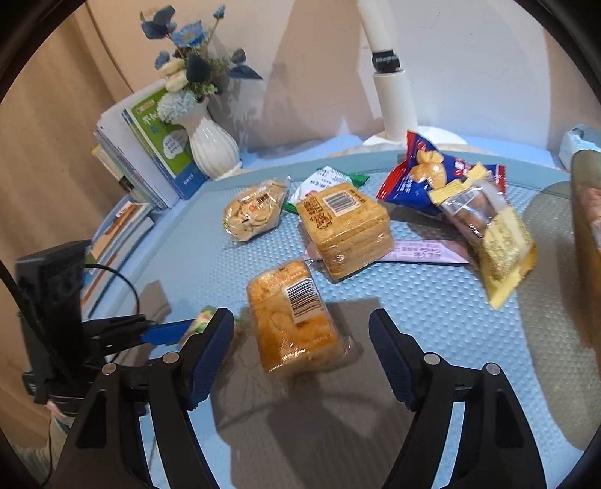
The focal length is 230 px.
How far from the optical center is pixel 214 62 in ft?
0.913

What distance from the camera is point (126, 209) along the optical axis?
501 mm

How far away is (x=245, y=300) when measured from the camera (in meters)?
0.204

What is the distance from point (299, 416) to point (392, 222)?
0.173 m

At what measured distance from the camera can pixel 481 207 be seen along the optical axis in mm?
118

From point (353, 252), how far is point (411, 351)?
89 mm

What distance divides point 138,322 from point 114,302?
0.212 metres

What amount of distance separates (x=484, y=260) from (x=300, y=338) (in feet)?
0.441

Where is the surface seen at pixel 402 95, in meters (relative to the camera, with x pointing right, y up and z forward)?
(0.131, 0.197, 0.221)

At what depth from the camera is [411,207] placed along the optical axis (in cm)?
16.9

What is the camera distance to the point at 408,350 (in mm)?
76

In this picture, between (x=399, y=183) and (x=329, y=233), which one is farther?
(x=399, y=183)

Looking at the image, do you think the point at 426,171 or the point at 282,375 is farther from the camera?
the point at 426,171

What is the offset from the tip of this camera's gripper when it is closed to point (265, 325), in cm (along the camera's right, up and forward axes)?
(-2.1, -0.9, 0.7)

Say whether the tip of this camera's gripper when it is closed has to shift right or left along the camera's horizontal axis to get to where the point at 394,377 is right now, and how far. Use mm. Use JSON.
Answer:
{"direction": "right", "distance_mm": 37}

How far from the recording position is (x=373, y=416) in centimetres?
10.6

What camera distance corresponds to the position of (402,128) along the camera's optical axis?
0.843 feet

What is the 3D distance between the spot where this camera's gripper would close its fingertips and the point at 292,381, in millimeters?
53

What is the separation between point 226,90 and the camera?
396mm

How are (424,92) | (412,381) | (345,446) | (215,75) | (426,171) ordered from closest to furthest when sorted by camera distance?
(412,381) → (345,446) → (426,171) → (424,92) → (215,75)

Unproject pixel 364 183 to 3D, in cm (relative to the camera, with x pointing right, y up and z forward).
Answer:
(7.2, 7.4, 23.7)

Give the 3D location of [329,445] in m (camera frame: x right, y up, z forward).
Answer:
(0.019, -0.117, 0.102)

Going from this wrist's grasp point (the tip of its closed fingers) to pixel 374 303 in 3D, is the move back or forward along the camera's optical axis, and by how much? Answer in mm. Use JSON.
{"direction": "forward", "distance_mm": 27}

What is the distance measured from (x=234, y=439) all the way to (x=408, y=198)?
22.5 cm

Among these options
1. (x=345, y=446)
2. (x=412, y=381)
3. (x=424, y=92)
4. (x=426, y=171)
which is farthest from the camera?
(x=424, y=92)

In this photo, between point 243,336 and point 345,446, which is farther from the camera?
point 243,336

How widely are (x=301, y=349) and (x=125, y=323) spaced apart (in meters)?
0.177
